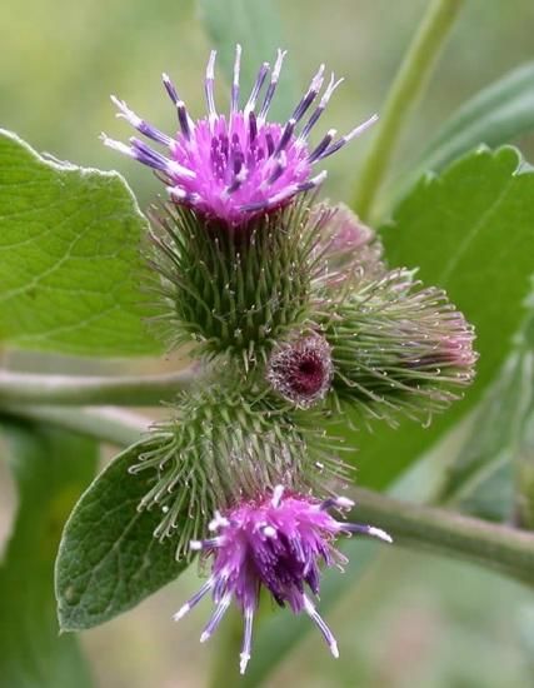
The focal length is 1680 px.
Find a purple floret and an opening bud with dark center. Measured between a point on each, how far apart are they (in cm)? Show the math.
Purple floret: pixel (238, 148), depth ~ 16.5 cm
Opening bud with dark center: pixel (302, 370), depth ~ 16.9 cm
Gap across the image ~ 2.3 cm
Depth gap = 16.9 - 16.5 = 0.4 cm
Total distance = sqrt(gap across the image**2 + depth gap**2) = sqrt(2.3**2 + 0.4**2) = 2.3 cm
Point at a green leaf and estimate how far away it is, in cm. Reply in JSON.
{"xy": [111, 551], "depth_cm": 17.2}
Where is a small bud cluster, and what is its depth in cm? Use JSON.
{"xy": [274, 342], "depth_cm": 17.1}
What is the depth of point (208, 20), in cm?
22.2
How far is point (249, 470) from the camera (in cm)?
16.5
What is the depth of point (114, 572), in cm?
17.2
